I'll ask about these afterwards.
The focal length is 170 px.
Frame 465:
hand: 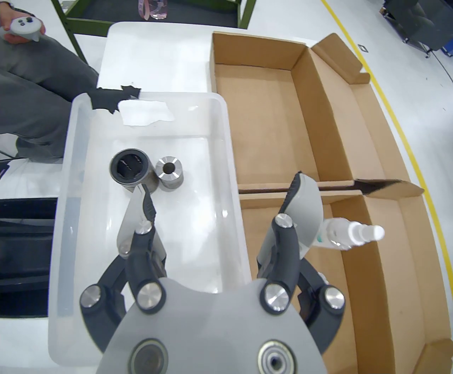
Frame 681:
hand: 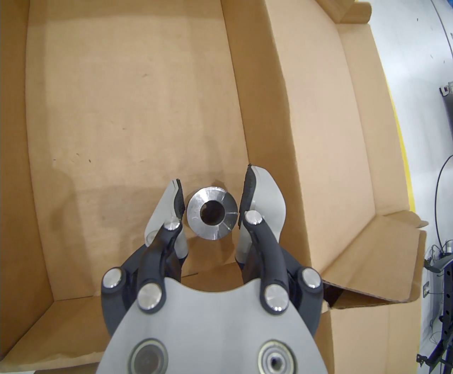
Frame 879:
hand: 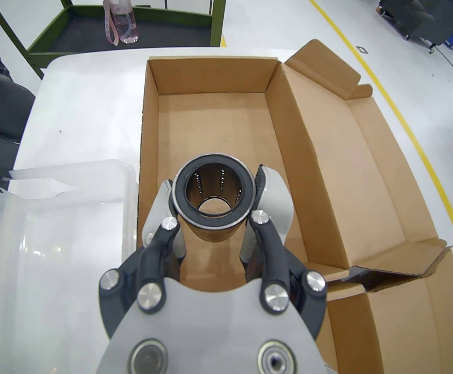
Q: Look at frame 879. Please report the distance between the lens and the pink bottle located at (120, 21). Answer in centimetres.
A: 58 centimeters
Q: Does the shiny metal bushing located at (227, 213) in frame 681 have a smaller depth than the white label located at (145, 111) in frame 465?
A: yes
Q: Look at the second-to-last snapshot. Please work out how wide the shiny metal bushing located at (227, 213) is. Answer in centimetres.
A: 4 centimeters
